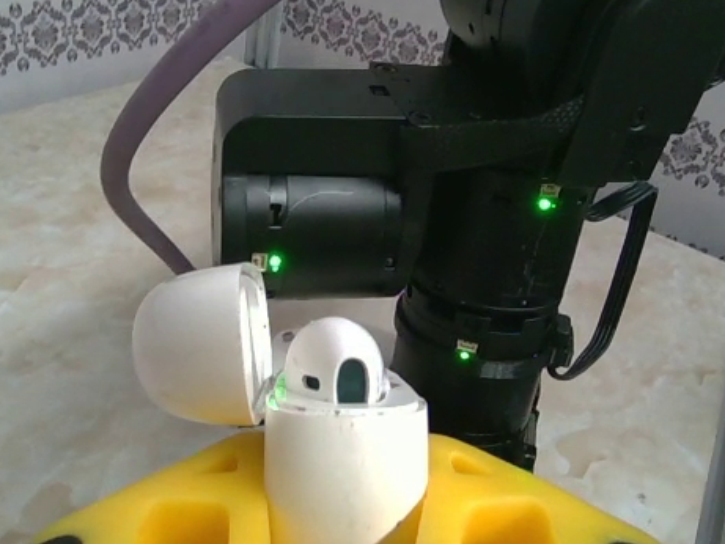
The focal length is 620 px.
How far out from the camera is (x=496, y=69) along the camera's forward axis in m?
0.18

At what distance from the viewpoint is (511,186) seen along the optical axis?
0.617 feet

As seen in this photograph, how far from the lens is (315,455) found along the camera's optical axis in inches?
2.71

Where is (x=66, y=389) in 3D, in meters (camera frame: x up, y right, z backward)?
(-0.070, -0.177, -0.365)

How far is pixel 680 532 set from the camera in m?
0.36

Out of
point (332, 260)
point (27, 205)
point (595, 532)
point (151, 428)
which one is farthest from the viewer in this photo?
point (27, 205)

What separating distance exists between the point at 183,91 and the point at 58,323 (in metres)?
0.43

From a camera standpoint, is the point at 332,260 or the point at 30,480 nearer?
the point at 332,260

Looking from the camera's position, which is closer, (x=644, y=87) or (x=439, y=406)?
(x=644, y=87)

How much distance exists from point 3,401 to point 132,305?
107mm

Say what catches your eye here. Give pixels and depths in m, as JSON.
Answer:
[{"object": "white charging case", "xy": [337, 494], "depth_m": 0.068}, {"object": "hinged lid", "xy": [205, 345], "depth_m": 0.071}, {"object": "seated earbud", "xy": [334, 371], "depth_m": 0.073}]

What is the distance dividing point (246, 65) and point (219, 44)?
0.80 meters

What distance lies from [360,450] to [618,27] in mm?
121

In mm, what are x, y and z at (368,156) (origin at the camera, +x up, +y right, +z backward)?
(33, 2, -174)

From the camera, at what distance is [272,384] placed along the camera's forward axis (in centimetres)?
7.9

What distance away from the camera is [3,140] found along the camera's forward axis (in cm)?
58.1

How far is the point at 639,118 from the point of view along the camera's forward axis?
0.528 feet

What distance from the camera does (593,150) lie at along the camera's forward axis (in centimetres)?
16.4
